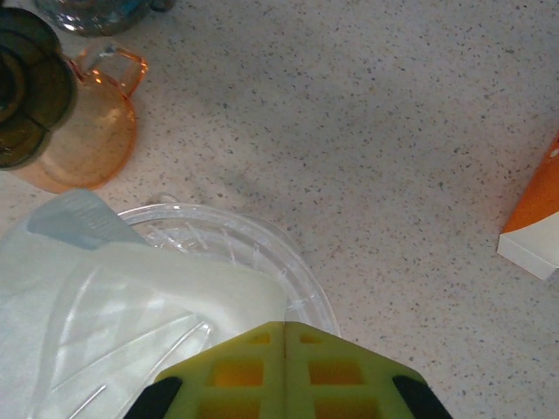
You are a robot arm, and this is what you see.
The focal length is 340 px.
gripper translation to the orange translucent cup at x=87, y=144:
Left by 0.159 m, up by 0.000 m and forward by 0.203 m.
